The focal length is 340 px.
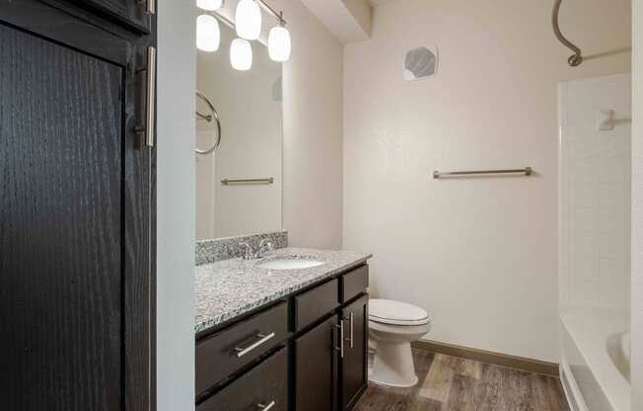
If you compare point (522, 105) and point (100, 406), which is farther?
point (522, 105)

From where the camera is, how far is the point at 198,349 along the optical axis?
0.80 meters

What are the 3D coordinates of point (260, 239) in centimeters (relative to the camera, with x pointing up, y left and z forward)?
(-19, 34, 191)

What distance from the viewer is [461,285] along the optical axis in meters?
2.41

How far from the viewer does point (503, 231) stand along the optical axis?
7.49ft

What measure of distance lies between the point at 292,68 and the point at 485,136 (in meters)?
1.38

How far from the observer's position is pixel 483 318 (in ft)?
7.68

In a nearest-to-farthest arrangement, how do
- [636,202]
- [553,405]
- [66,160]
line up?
[66,160]
[636,202]
[553,405]

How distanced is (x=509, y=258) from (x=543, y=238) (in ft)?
0.79

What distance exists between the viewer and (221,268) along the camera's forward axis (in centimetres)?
148

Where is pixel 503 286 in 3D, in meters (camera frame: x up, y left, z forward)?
(-0.54, -1.23, 2.29)

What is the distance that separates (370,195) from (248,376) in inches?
76.7

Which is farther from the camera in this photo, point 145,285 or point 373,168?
point 373,168

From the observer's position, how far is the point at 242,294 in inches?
40.8

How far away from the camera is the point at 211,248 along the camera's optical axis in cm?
160

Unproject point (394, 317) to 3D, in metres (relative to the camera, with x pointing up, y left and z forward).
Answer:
(-0.65, -0.43, 1.98)

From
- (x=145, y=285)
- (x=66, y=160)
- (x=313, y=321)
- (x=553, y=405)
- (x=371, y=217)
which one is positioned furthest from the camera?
(x=371, y=217)

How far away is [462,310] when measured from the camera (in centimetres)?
241

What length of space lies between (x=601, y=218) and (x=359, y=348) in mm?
1620

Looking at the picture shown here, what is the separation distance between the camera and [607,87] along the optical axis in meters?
1.99

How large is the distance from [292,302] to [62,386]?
30.5 inches

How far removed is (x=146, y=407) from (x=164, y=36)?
0.66 metres

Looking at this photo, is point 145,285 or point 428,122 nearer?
point 145,285
